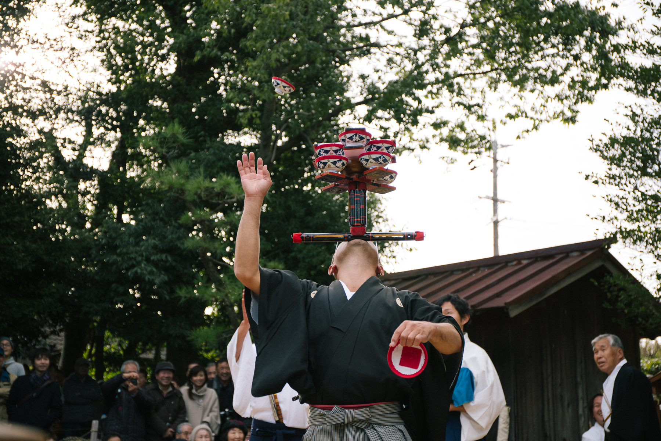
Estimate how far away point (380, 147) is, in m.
3.191
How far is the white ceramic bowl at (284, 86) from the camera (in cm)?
675.6
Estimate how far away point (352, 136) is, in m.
3.197
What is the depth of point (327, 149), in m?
3.262
